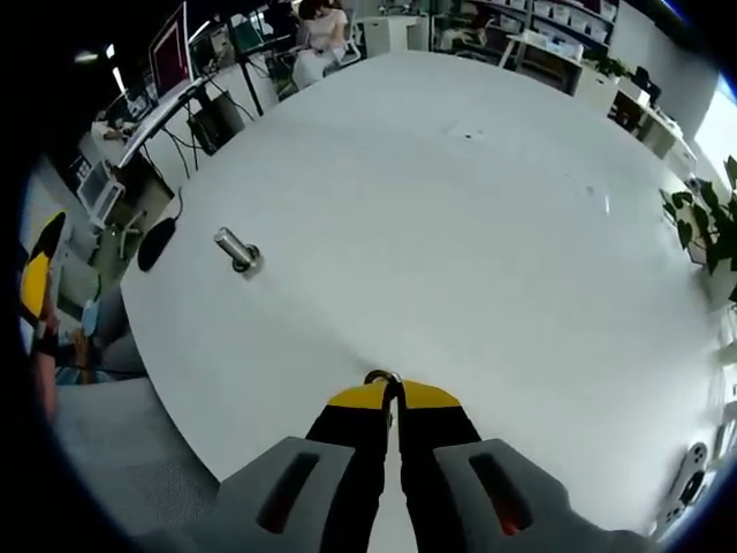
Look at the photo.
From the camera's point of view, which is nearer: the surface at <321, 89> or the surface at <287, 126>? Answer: The surface at <287, 126>.
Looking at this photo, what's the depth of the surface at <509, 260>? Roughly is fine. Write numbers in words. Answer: Two hundred thirty-three millimetres.
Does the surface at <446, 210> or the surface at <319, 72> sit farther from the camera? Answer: The surface at <319, 72>.
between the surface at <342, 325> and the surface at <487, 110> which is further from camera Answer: The surface at <487, 110>.
